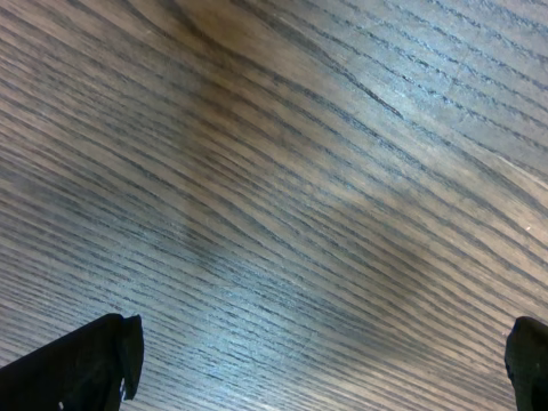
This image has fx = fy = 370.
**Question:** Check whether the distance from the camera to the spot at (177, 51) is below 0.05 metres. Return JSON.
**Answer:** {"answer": false}

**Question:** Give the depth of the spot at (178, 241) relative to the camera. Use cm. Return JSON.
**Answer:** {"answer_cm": 12.7}

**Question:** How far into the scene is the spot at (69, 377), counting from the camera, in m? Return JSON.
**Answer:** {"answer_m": 0.081}

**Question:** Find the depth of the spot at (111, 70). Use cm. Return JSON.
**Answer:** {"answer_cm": 11.2}

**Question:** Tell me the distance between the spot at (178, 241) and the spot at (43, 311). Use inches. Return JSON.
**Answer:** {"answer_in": 2.1}

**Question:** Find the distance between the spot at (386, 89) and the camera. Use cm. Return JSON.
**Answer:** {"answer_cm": 11.1}

